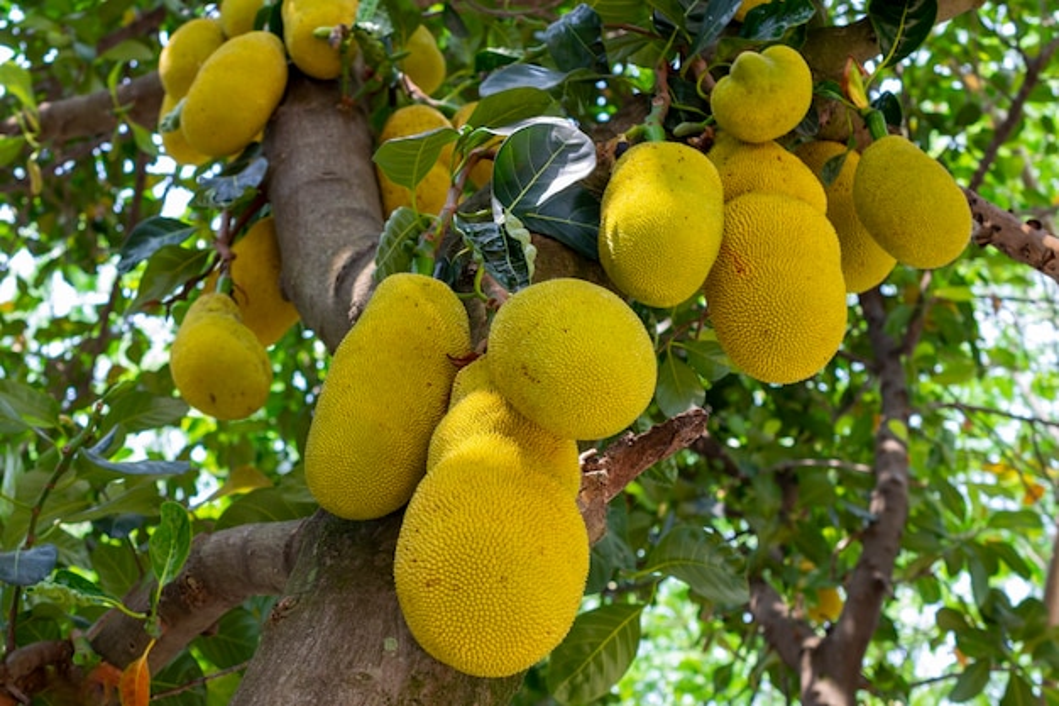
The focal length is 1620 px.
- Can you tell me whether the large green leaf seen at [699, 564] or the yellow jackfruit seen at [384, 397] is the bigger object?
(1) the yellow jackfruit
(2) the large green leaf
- 1
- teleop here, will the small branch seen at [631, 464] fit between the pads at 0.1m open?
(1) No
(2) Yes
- 2
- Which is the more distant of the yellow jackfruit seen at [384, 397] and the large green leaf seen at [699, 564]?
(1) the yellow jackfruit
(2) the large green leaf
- 2
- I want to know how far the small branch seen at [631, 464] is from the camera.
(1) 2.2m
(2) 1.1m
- 1
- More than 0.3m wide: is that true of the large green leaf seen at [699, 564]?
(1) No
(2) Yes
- 1
